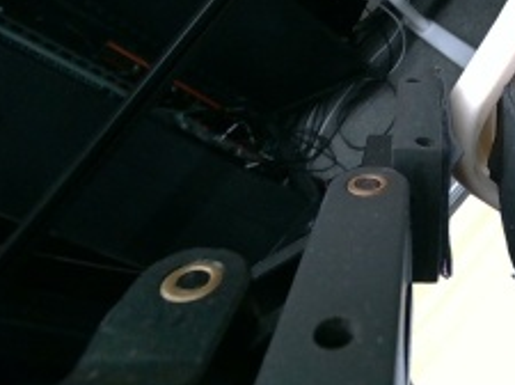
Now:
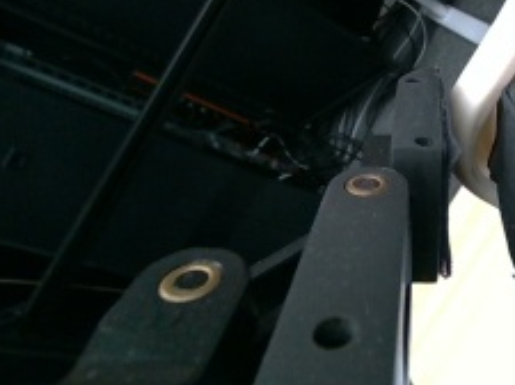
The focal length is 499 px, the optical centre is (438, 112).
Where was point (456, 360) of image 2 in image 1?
[450, 350]
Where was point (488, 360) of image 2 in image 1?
[479, 351]
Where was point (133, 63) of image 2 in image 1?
[110, 33]
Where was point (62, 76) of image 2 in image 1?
[33, 37]
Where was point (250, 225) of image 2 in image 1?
[213, 210]
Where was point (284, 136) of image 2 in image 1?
[253, 125]
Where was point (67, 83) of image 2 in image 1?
[37, 45]
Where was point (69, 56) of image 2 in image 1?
[43, 17]
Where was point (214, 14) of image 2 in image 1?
[219, 7]
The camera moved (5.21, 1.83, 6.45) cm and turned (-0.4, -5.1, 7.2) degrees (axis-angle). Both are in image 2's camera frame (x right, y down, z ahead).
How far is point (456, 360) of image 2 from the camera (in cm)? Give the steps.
In image 1: (450, 350)
Lens distortion: small
With the camera's turn undone = (450, 350) rotated by (0.4, 5.1, -7.2) degrees = (524, 342)
Disparity in x = 524 − 456 = 68 px
Pixels from centre = 524 − 438 = 86 px
Depth = (focal length × move right − pixels from centre × move ahead) / disparity = (499 × 5.21 − 86 × 6.45) / 68 = (2599.79 − 554.7) / 68 = 2045.09 / 68 = 30.1 cm
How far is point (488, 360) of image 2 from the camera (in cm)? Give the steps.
In image 1: (479, 351)
Lens distortion: small
With the camera's turn undone = (479, 351) rotated by (0.4, 5.1, -7.2) degrees = (554, 340)
Disparity in x = 554 − 488 = 66 px
Pixels from centre = 554 − 438 = 116 px
Depth = (focal length × move right − pixels from centre × move ahead) / disparity = (499 × 5.21 − 116 × 6.45) / 66 = (2599.79 − 748.2) / 66 = 1851.59 / 66 = 28.1 cm
